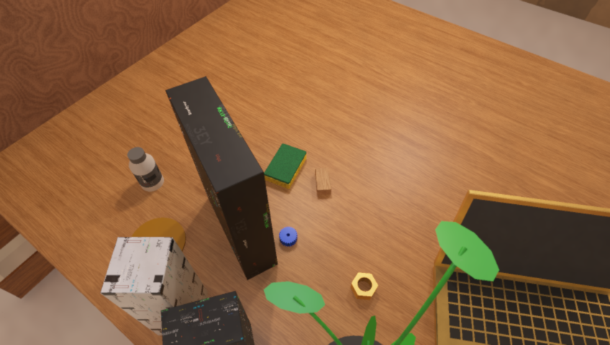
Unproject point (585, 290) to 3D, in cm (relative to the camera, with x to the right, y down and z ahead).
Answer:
(47.2, 19.9, 64.4)

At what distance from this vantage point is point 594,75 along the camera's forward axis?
2296mm

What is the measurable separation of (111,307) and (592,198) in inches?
36.23

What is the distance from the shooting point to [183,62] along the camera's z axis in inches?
39.44

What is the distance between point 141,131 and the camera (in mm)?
864

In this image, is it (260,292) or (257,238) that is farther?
(260,292)

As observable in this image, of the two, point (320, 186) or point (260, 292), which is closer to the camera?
point (260, 292)

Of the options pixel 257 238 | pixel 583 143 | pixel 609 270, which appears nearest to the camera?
pixel 257 238

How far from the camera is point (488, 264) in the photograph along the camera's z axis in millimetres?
260

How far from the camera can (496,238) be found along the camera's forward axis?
597mm

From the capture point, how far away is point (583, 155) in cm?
82.4

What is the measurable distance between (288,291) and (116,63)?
827 millimetres

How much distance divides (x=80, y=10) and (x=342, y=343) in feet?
2.764

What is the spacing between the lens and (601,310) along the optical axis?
62.5cm

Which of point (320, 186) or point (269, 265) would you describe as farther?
point (320, 186)

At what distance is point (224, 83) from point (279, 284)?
0.679 metres

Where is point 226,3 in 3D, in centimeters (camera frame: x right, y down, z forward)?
(-23.6, -50.9, 115.7)

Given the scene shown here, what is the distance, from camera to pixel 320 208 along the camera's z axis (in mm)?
749

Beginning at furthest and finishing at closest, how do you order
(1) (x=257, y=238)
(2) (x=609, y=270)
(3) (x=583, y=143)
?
(3) (x=583, y=143) → (2) (x=609, y=270) → (1) (x=257, y=238)

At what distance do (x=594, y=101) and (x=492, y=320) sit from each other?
2.107ft

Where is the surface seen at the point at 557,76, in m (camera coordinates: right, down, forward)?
(0.640, -0.243, 0.970)

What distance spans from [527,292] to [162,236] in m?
0.646

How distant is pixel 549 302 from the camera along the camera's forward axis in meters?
0.632
